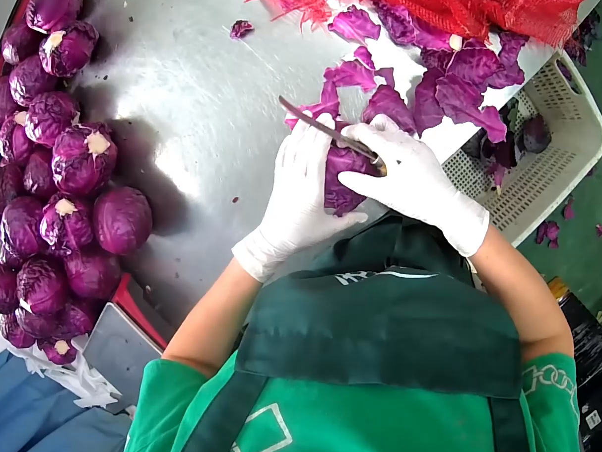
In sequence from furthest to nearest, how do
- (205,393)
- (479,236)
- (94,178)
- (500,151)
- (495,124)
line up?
(500,151) → (94,178) → (495,124) → (479,236) → (205,393)

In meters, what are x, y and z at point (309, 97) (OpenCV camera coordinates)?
(0.013, -0.177, 0.395)

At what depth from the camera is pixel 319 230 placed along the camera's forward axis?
0.34 m

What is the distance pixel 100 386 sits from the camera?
0.67 meters

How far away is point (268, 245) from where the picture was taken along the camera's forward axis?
1.097 feet

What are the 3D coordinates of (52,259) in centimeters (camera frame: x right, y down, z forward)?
(-46.4, 6.0, 43.2)

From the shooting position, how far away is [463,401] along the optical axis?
0.16m

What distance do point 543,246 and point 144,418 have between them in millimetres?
1381

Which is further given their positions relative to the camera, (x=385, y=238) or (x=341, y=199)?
(x=385, y=238)

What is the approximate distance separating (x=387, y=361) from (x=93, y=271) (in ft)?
1.62

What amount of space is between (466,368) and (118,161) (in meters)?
0.58

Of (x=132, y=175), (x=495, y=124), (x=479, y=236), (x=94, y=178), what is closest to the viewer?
(x=479, y=236)

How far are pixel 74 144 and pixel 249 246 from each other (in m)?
0.32

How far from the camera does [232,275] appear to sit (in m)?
0.34

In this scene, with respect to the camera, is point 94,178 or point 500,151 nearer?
point 94,178

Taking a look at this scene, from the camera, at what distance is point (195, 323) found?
322mm

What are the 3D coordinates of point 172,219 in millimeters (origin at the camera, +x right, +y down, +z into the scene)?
(-221, -12, 495)

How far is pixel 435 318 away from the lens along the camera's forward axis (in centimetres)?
21.8

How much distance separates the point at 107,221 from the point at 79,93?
11.00 inches

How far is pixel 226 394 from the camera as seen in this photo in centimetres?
18.8

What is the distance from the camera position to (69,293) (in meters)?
0.46

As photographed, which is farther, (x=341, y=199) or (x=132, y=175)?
(x=132, y=175)

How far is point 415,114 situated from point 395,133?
0.12 meters
